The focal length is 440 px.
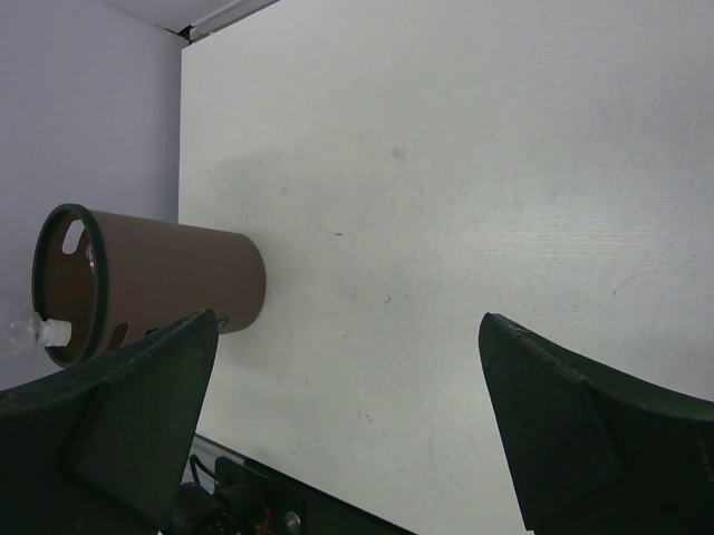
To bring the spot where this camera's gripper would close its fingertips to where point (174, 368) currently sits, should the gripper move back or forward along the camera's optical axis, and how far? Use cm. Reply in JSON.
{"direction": "back", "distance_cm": 3.5}

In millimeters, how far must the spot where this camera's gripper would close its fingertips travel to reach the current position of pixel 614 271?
325

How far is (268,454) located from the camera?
25.78 inches

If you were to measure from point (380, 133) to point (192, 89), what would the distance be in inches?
17.62

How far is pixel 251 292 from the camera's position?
2.075 ft

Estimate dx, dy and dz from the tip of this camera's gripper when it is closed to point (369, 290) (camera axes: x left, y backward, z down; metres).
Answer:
(-0.022, -0.393, 0.011)

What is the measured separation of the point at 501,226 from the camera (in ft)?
1.448

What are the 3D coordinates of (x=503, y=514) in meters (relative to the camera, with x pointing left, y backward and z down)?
(-0.149, -0.436, 0.249)

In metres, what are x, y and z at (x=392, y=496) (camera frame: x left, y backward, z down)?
(-0.044, -0.518, 0.274)

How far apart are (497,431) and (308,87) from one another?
496mm

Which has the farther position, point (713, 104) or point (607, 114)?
point (607, 114)

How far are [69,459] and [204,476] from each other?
78.9 centimetres

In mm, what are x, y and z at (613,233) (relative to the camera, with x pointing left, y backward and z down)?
(-226, -380, -28)

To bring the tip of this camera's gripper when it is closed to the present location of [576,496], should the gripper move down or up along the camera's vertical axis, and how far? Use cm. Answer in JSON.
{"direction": "down", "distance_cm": 2.6}

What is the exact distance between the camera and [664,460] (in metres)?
0.060

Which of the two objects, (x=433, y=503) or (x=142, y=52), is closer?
(x=433, y=503)

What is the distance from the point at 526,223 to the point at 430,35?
0.244 meters

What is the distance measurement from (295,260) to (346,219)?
10.7cm

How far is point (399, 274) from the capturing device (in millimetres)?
516

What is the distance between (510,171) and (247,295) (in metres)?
0.387

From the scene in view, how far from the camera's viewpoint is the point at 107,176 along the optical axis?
753mm

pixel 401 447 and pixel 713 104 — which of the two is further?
pixel 401 447

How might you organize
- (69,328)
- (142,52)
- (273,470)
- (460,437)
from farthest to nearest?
1. (142,52)
2. (273,470)
3. (69,328)
4. (460,437)

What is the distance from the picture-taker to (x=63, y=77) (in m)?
0.690

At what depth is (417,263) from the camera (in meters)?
0.501

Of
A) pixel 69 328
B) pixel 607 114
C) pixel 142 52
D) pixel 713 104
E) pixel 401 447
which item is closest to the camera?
pixel 713 104

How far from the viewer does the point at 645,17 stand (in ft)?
1.206
